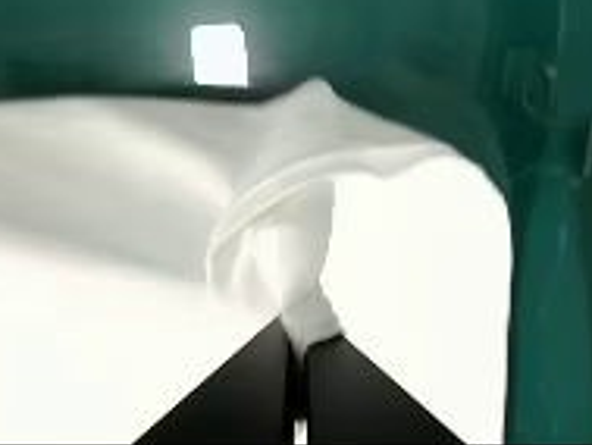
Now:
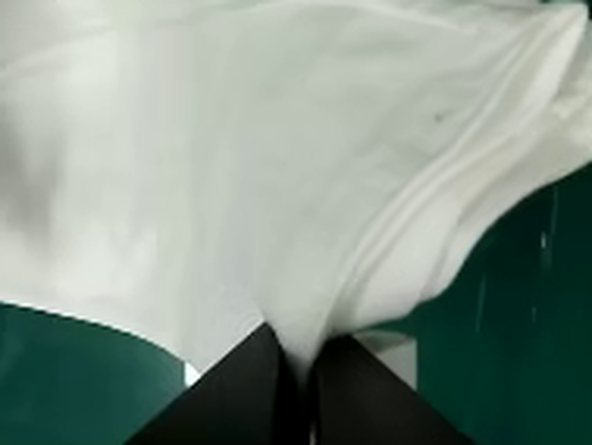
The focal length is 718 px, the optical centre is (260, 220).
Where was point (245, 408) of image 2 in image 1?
on the gripper
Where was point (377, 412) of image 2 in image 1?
on the gripper
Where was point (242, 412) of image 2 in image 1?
on the gripper
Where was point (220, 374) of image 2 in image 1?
on the gripper
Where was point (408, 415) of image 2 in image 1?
on the gripper
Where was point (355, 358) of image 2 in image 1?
on the gripper
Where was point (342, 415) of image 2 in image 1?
on the gripper
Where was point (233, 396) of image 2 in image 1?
on the gripper
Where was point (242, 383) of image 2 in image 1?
on the gripper
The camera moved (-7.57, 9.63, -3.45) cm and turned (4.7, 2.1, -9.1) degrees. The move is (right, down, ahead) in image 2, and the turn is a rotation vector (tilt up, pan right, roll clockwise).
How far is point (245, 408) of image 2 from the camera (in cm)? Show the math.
In image 1: it moves with the camera, so can't triangulate
Estimated depth ≈ 12.0 cm
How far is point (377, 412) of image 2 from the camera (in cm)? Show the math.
In image 1: it moves with the camera, so can't triangulate
Estimated depth ≈ 11.5 cm
